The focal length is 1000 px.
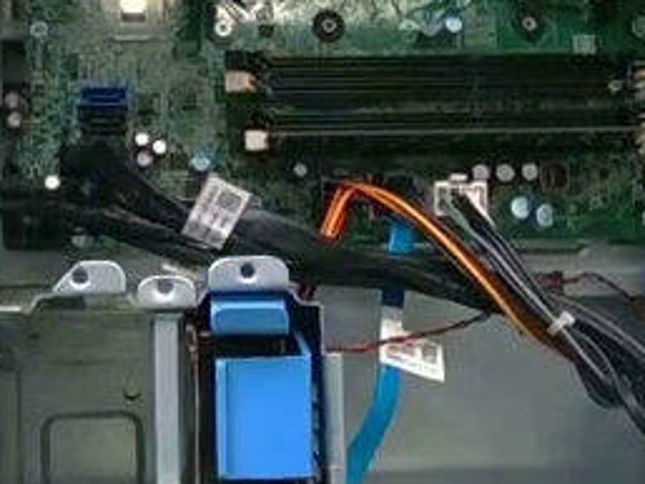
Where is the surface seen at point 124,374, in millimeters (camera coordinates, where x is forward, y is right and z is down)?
(361, -73, 49)

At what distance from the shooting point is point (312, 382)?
0.222m

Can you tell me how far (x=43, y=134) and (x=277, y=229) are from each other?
108mm

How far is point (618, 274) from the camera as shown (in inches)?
15.20

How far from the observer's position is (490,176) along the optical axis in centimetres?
36.8

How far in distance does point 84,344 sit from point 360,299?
108 millimetres

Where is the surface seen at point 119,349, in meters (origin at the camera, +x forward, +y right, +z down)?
(0.361, -0.075, 0.040)

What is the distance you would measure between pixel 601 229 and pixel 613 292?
0.081 ft

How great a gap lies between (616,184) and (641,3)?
68 mm

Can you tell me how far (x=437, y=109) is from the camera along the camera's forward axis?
1.187 feet

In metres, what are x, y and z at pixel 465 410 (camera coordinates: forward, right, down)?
(0.386, 0.053, 0.064)

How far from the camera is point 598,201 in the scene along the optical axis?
378mm

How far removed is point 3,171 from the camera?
0.341 metres

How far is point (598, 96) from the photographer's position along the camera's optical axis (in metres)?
0.371

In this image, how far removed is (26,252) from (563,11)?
0.709ft

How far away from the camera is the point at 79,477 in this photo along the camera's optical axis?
356mm

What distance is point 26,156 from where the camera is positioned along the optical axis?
0.347 meters

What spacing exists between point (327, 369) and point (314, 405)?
0.010 meters
